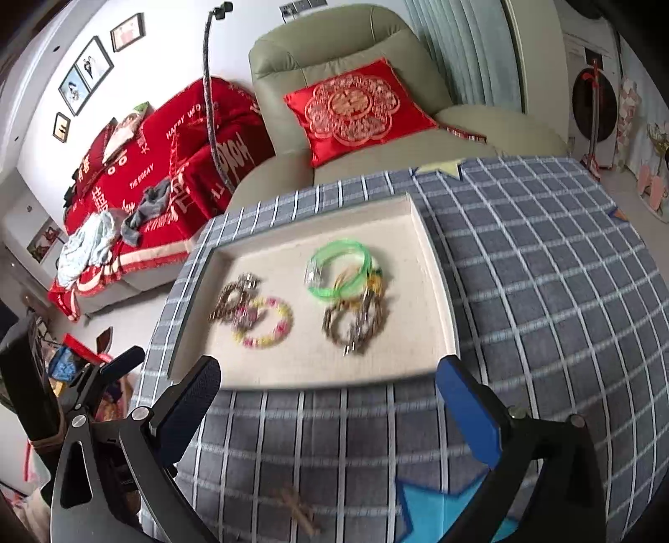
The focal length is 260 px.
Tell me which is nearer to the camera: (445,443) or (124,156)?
(445,443)

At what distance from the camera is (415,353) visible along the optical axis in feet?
0.660

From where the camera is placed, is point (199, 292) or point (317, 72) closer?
point (199, 292)

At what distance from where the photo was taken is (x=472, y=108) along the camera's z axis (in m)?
0.601

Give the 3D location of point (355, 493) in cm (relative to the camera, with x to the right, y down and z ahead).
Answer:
(2.1, 15.8, 14.8)

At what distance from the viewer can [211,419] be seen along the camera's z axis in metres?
0.226

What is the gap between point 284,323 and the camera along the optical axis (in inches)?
10.20

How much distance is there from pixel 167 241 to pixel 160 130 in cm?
82.9

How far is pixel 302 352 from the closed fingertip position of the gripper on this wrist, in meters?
0.115

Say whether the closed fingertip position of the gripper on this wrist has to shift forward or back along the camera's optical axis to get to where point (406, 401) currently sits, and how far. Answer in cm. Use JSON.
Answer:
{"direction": "forward", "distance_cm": 5.2}

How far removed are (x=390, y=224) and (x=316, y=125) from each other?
2.002 feet

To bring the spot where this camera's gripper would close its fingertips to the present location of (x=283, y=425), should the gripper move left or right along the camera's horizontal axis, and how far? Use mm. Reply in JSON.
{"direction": "left", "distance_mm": 41}

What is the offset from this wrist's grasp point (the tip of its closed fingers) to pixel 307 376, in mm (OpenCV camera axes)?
(-20, 46, 92)

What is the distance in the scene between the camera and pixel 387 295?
244 mm

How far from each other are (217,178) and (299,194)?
0.541 metres

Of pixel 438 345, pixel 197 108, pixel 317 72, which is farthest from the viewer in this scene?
pixel 197 108

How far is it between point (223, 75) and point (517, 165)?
5.296ft

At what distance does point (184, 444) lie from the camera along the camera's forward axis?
6.7 cm

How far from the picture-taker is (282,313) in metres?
0.267

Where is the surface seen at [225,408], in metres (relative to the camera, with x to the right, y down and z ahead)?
(-0.105, 0.127, 0.230)

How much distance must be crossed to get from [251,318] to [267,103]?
986 mm

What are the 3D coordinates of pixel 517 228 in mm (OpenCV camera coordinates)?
(220, -66, 234)

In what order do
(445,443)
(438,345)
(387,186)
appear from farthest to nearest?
1. (387,186)
2. (438,345)
3. (445,443)

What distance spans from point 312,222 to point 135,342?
164.8 centimetres

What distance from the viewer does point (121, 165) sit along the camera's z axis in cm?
122.3

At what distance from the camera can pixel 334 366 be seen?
21.9cm

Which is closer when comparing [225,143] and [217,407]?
[217,407]
